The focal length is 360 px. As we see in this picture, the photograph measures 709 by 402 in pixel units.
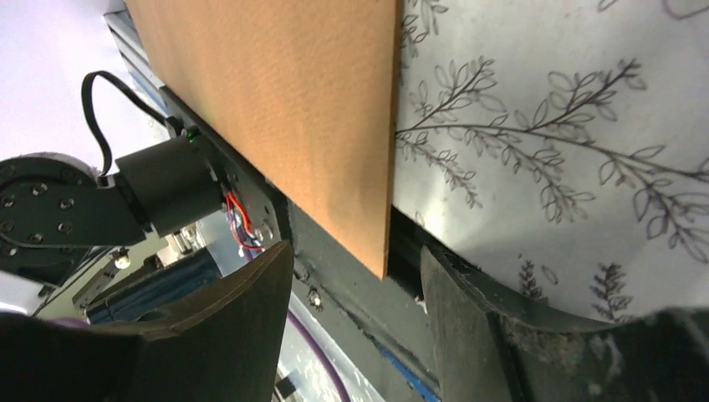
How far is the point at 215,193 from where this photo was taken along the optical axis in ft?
0.857

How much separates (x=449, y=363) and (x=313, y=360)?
0.961ft

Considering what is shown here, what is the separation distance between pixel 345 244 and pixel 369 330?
0.193ft

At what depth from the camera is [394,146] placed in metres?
0.114

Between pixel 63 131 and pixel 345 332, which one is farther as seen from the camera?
pixel 63 131

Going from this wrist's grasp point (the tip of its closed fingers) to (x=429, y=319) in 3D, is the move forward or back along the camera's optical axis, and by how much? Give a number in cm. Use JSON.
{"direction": "back", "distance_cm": 1.8}

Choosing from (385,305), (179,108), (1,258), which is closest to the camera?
(385,305)

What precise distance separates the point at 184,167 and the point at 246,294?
187 mm

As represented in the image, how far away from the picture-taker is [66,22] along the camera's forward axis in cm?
41.5

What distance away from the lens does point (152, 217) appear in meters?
0.236

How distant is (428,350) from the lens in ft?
0.511

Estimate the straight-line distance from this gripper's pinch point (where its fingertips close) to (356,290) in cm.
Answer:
4.6

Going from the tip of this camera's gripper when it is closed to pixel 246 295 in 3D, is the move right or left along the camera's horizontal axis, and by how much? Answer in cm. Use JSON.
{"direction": "left", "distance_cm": 2.7}

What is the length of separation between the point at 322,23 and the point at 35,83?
49.3 centimetres

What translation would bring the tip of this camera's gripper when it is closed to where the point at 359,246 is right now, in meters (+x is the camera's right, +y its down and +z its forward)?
(0.002, 0.000, 0.007)

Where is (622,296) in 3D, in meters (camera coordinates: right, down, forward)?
(0.056, 0.020, 0.076)

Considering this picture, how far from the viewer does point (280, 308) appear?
124mm

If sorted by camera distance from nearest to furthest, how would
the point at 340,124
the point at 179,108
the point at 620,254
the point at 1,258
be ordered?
1. the point at 620,254
2. the point at 340,124
3. the point at 1,258
4. the point at 179,108

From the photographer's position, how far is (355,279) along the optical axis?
18.2 cm

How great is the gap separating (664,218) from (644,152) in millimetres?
13

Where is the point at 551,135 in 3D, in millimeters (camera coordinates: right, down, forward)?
(39, -14, 73)

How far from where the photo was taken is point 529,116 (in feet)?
0.245

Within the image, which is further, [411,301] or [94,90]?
[94,90]

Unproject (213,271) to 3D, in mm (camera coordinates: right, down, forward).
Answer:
(-263, 121, 657)

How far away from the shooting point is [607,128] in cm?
6.4

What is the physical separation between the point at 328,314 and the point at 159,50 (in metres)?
0.249

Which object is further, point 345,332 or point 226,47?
point 345,332
